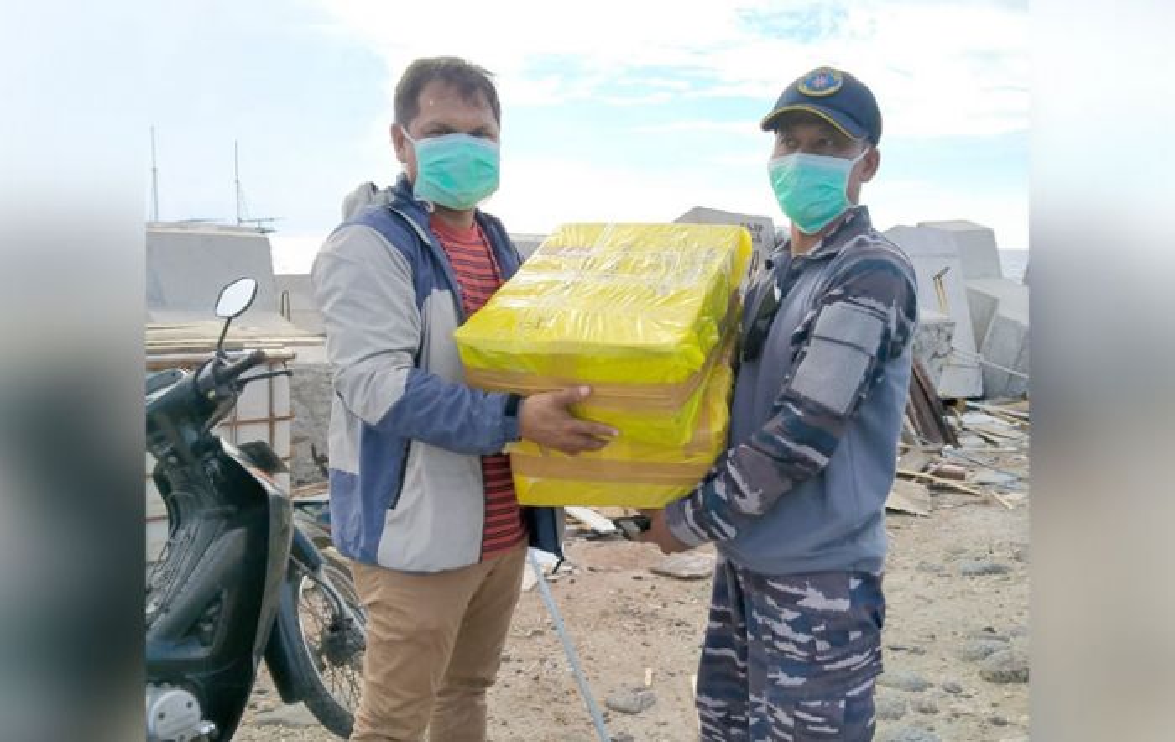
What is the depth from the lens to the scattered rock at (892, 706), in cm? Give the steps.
Edge pixels: (875, 705), (908, 705)
Real size across the line of sight ≈ 14.3 cm
Apparent size = 908 - 875 = 33 px
Focal length ≈ 970 px
Depth = focal length × real size / apparent size = 970 × 14.3 / 33 = 420.3 cm
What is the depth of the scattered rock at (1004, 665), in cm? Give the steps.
Edge pixels: (979, 668), (1029, 668)
Real size across the line of sight ≈ 23.6 cm
Apparent size = 1029 - 979 = 50 px
Depth = focal length × real size / apparent size = 970 × 23.6 / 50 = 457.8 cm
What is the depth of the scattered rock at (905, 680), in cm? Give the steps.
Edge pixels: (879, 682), (931, 684)
Real size across the line of sight ≈ 24.5 cm
Apparent size = √((931 - 879)² + (684 - 682)²) = 52 px
Depth = focal length × real size / apparent size = 970 × 24.5 / 52 = 457.0 cm
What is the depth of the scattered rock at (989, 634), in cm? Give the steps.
Edge pixels: (965, 634), (1008, 637)
Real size across the line of sight ≈ 23.2 cm
Apparent size = √((1008 - 965)² + (637 - 634)²) = 43 px
Depth = focal length × real size / apparent size = 970 × 23.2 / 43 = 523.3 cm
